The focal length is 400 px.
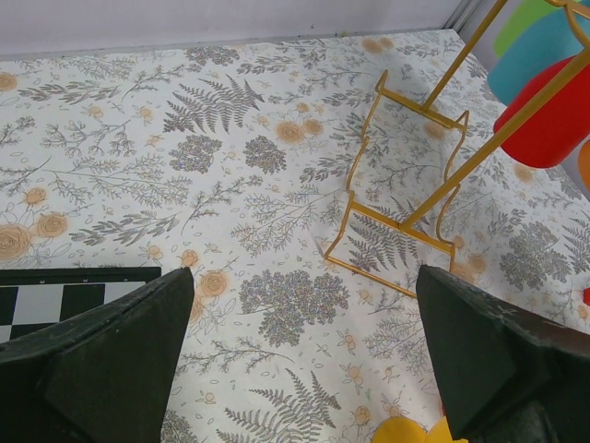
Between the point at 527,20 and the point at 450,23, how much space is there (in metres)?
0.42

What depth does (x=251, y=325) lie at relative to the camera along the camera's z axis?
0.43 m

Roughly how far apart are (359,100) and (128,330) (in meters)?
0.61

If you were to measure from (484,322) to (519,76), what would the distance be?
1.415 ft

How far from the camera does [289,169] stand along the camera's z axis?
1.781 ft

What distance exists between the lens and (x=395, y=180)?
1.933 ft

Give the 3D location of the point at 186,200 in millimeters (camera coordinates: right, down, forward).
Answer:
(-128, -25, 478)

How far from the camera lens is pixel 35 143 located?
0.46 metres

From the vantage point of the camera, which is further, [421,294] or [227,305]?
[227,305]

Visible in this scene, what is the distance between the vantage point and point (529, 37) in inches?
16.47

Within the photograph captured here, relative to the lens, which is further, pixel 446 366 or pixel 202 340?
pixel 202 340

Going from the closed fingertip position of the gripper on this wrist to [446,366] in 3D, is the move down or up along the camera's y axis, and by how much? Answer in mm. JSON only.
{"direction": "down", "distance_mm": 23}

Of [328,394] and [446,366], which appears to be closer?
[446,366]

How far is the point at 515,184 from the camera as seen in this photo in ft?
2.19

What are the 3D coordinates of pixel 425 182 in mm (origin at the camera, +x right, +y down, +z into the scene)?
(202, -60, 605)

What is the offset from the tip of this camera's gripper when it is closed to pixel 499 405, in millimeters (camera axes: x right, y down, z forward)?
(40, 19, -66)

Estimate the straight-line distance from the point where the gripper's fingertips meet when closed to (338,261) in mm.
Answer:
350

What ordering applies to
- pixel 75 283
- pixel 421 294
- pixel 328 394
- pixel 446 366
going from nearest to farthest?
1. pixel 446 366
2. pixel 421 294
3. pixel 75 283
4. pixel 328 394

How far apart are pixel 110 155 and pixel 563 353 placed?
50.0 cm

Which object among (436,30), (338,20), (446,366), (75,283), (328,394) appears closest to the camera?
(446,366)

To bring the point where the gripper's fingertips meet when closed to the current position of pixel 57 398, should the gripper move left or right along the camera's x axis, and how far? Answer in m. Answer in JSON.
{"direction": "left", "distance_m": 0.046}

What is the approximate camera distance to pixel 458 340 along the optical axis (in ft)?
0.35

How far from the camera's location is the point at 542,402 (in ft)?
0.22

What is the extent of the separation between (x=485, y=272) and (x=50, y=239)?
0.55 m

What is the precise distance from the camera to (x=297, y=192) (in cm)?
52.8

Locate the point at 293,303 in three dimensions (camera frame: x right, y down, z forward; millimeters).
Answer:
(-1, 93, 454)

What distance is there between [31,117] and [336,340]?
43.7 centimetres
